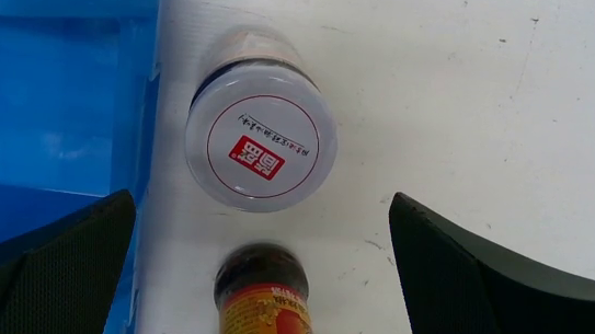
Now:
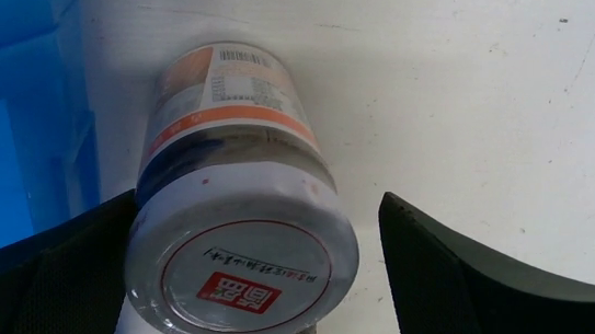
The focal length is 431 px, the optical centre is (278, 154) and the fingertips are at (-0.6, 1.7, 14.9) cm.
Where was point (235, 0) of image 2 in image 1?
[265, 3]
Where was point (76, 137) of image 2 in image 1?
[154, 69]
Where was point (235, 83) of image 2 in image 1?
[263, 43]
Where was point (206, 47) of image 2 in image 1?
[243, 32]
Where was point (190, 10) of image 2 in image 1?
[235, 7]
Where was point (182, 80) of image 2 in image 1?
[227, 44]
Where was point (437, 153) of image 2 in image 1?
[412, 140]
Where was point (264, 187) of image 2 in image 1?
[281, 74]
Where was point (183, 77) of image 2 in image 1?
[228, 42]
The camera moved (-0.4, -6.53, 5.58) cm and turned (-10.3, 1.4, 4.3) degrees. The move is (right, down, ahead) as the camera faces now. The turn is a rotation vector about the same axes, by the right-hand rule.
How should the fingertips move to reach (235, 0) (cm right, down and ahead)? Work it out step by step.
In image 1: (265, 3)
Lens distortion: small
Corrected for the turn = (265, 3) rotated by (10.3, -1.4, -4.3) degrees = (238, -89)
Disparity in y = -89 - 0 = -89 px
Pixels from centre = -89 - 154 = -243 px
Depth = (focal length * move down - pixels from centre * move ahead) / disparity = (431 * (-6.53) - (-243) * 5.58) / (-89) = (-2814.43 - (-1355.94)) / (-89) = -1458.49 / (-89) = 16.4 cm
Right of the camera = (x - centre x) * depth / focal length = (235 - 278) * 16.4 / 431 = -1.6 cm
Down from the camera = (y - centre y) * depth / focal length = (0 - 154) * 16.4 / 431 = -5.9 cm
From the fingertips = (right, down, depth) - fingertips = (-1.6, -5.9, 16.4) - (-0.6, 1.7, 14.9) = (-1.0, -7.6, 1.5) cm
If I closed now, would that point be between the fingertips? no
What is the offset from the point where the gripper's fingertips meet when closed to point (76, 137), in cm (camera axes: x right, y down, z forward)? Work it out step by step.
In image 1: (154, 69)
Lens distortion: small
Corrected for the turn = (154, 69) rotated by (10.3, -1.4, -4.3) degrees = (126, -6)
Disparity in y = -6 - 137 = -143 px
Pixels from centre = -6 - 154 = -160 px
Depth = (focal length * move down - pixels from centre * move ahead) / disparity = (431 * (-6.53) - (-160) * 5.58) / (-143) = (-2814.43 - (-892.8)) / (-143) = -1921.63 / (-143) = 13.4 cm
Right of the camera = (x - centre x) * depth / focal length = (76 - 278) * 13.4 / 431 = -6.3 cm
Down from the camera = (y - centre y) * depth / focal length = (137 - 154) * 13.4 / 431 = -0.5 cm
From the fingertips = (right, down, depth) - fingertips = (-6.3, -0.5, 13.4) - (-0.6, 1.7, 14.9) = (-5.7, -2.2, -1.5) cm
If I closed now, would that point be between the fingertips? no
